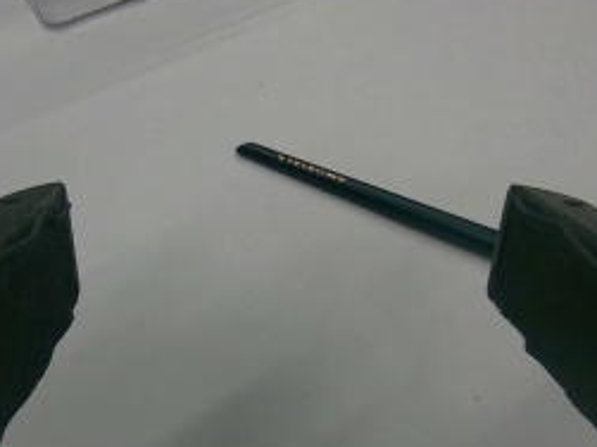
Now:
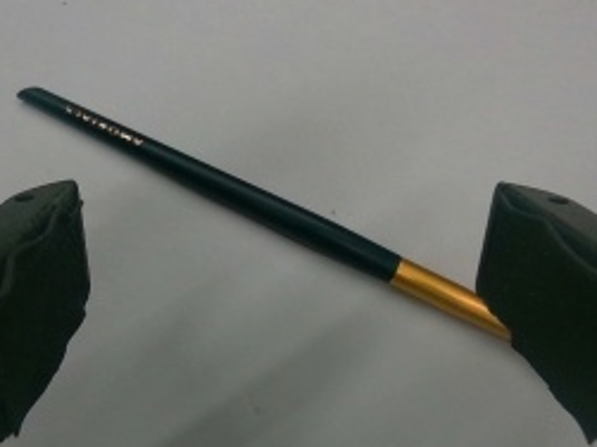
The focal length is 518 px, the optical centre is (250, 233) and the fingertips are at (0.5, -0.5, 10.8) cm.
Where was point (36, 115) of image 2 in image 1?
[249, 164]
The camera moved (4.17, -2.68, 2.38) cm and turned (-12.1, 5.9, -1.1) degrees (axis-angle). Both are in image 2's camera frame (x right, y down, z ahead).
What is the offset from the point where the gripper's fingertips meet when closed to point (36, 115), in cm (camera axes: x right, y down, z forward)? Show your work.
Match in image 1: (249, 164)
Lens distortion: small
Corrected for the turn = (249, 164) rotated by (12.1, -5.9, 1.1) degrees = (196, 46)
Parallax in x = 196 − 36 = 160 px
Pixels from centre = 196 − 250 = -54 px
Depth = (focal length × move right − pixels from centre × move ahead) / parallax = (518 × 4.17 − (-54) × 2.38) / 160 = (2160.06 − (-128.52)) / 160 = 2288.58 / 160 = 14.3 cm
Right of the camera = (x − centre x) × depth / focal length = (36 − 250) × 14.3 / 518 = -5.9 cm
Down from the camera = (y − centre y) × depth / focal length = (115 − 233) × 14.3 / 518 = -3.3 cm
Offset = (right, down, depth) − fingertips = (-5.9, -3.3, 14.3) − (0.5, -0.5, 10.8) = (-6.4, -2.8, 3.5) cm
Would closing now pinch that exact spot? no
